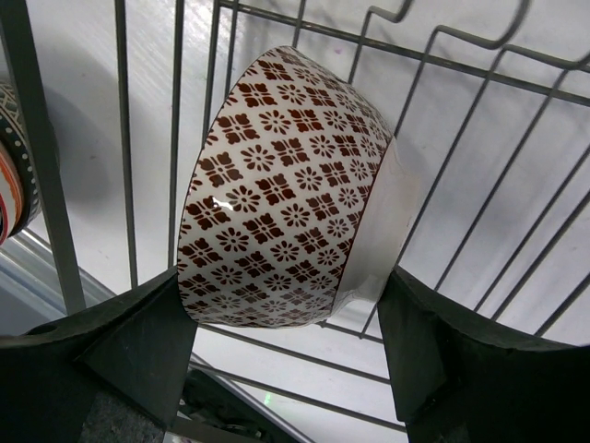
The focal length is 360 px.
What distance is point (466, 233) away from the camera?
0.23 metres

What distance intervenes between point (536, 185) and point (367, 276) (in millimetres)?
148

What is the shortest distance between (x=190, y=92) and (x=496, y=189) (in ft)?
0.63

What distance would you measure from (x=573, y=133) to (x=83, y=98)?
29.0 centimetres

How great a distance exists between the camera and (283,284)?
10.9 centimetres

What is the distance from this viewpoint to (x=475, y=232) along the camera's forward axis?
231 mm

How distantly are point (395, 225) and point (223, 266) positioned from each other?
5.8cm

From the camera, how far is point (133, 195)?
0.868 feet

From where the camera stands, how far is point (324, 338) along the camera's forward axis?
1.021ft

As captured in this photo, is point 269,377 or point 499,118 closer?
point 499,118

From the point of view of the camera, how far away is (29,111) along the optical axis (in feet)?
0.36

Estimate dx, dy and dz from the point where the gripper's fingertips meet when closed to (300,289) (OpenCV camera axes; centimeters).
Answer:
(0.5, 0.3, -3.8)

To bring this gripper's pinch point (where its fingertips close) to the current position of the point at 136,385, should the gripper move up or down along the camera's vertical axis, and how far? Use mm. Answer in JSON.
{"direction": "down", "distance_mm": 23}

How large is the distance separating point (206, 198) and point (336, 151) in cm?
3.9

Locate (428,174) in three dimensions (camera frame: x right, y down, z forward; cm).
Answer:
(7.5, -2.7, 21.7)

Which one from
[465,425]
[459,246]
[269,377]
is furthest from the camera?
[269,377]

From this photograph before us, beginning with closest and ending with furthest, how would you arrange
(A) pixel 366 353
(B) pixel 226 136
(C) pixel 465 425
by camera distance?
(C) pixel 465 425 < (B) pixel 226 136 < (A) pixel 366 353

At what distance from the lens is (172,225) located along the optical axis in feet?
0.87

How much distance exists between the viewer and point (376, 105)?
20.1 cm

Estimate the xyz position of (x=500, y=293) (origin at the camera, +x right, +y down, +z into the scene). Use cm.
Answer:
(13.8, 5.1, 25.2)

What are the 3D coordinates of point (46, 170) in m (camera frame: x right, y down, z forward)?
(-0.088, -0.017, 0.123)

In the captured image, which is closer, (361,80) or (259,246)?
(259,246)

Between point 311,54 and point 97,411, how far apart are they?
0.591 ft

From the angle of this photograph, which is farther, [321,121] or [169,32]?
[169,32]

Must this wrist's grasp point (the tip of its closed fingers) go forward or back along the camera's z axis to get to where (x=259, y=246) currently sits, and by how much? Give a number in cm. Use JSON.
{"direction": "back", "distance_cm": 4.8}

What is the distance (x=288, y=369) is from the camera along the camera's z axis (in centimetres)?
34.6

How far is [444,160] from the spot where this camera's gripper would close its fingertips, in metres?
0.12
